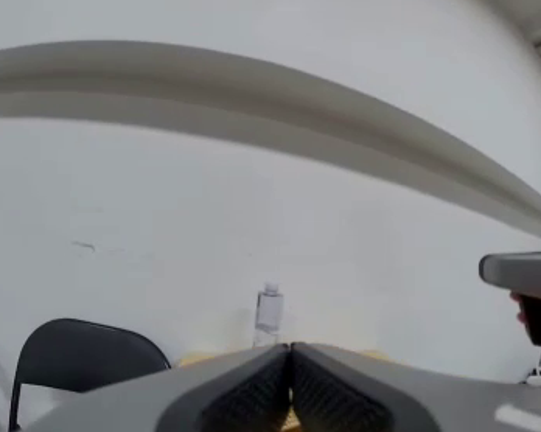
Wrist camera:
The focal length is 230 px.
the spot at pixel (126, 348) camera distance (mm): 480
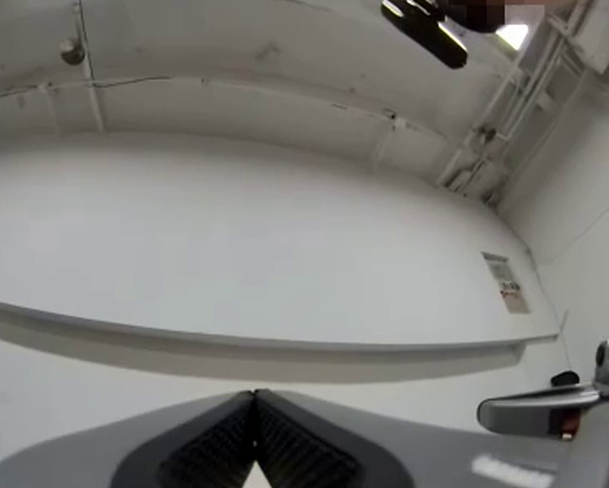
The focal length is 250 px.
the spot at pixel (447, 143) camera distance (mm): 2125
